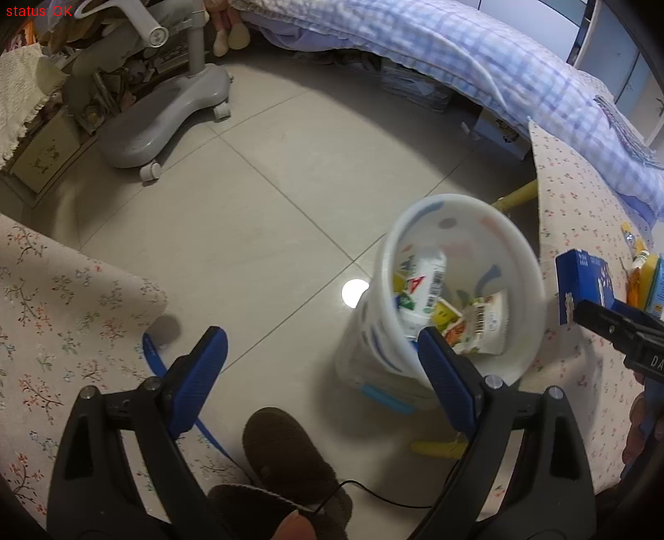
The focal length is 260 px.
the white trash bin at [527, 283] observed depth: 0.201 m
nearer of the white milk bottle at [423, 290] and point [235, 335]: The white milk bottle at [423, 290]
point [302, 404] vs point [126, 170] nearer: Point [302, 404]
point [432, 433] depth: 0.387 m
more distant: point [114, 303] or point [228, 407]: Point [228, 407]
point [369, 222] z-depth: 0.565 m
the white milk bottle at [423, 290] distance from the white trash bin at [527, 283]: 0.124 m
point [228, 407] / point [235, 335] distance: 0.148 m
